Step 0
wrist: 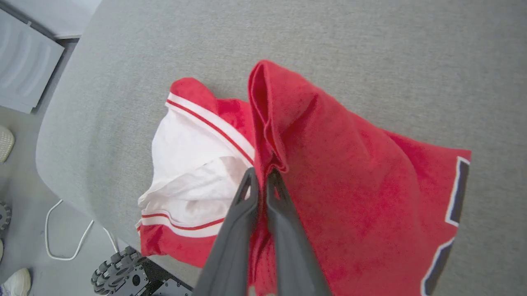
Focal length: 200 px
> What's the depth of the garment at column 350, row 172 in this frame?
13.1 centimetres
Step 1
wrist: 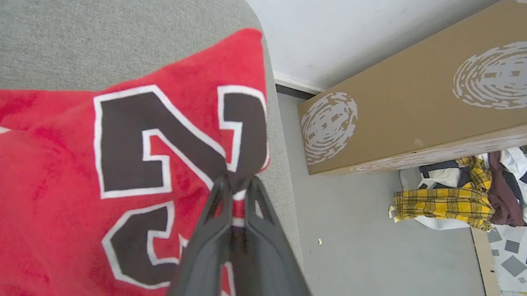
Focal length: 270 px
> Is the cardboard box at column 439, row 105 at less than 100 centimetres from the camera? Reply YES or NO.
YES
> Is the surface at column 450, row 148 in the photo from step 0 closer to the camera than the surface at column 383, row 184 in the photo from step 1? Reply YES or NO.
YES
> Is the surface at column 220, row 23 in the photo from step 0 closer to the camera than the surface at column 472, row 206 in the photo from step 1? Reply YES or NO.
YES
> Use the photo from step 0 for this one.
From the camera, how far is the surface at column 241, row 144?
18.5 centimetres
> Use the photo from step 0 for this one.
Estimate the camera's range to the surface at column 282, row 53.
22.1 centimetres
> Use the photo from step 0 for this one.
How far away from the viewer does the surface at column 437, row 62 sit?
17.1 centimetres
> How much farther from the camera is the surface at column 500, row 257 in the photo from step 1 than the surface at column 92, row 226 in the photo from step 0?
59.1 centimetres
